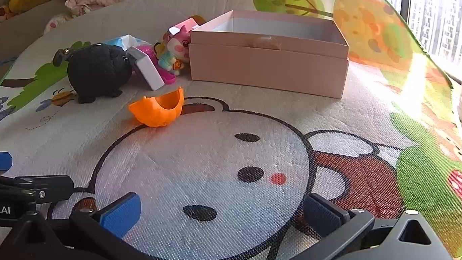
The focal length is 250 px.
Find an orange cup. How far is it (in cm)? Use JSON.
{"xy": [157, 109], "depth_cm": 22.3}
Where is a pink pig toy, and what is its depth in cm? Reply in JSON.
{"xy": [176, 48], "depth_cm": 32.1}
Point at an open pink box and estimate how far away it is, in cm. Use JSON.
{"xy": [268, 60], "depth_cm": 28.7}
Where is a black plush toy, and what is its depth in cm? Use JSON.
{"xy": [97, 72], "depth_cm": 28.0}
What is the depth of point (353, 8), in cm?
48.7
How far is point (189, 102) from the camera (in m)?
0.286
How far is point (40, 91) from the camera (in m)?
0.366
